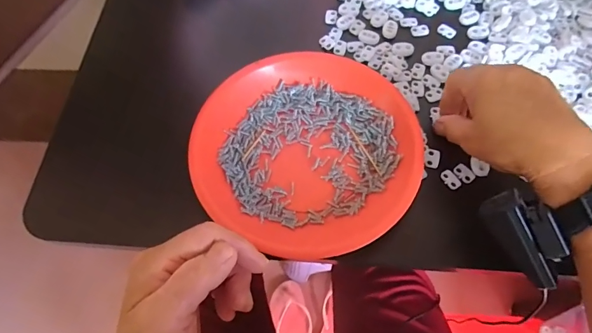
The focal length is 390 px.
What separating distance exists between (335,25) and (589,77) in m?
0.26

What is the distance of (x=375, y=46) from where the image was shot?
412 mm

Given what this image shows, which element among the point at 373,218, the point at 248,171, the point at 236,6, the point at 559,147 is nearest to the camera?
the point at 559,147

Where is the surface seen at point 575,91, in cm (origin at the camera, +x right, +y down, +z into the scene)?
(27.3, -7.3, 37.5)

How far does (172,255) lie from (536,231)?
0.788 feet

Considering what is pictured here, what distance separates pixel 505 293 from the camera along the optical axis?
3.287 ft

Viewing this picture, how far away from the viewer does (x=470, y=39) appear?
412mm

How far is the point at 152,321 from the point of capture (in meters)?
0.21

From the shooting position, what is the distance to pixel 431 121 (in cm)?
37.3

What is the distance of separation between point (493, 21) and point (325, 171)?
0.25m

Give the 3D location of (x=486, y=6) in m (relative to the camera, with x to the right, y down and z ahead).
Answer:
(0.209, -0.175, 0.429)

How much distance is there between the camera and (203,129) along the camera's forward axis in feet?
1.16

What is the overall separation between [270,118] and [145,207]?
0.21 m

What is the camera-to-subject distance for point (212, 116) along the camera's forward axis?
0.36 meters

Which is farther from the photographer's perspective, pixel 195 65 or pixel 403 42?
pixel 195 65

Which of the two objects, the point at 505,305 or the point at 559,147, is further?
the point at 505,305

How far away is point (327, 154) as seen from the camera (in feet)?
1.17

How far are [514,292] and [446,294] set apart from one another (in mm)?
181

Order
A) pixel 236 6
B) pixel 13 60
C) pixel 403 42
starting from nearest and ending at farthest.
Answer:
pixel 403 42
pixel 236 6
pixel 13 60

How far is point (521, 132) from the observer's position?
266 mm

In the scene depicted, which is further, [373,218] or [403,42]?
[403,42]

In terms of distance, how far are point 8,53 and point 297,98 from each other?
160.8cm

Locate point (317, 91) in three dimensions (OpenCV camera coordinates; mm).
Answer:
(22, -72, 383)
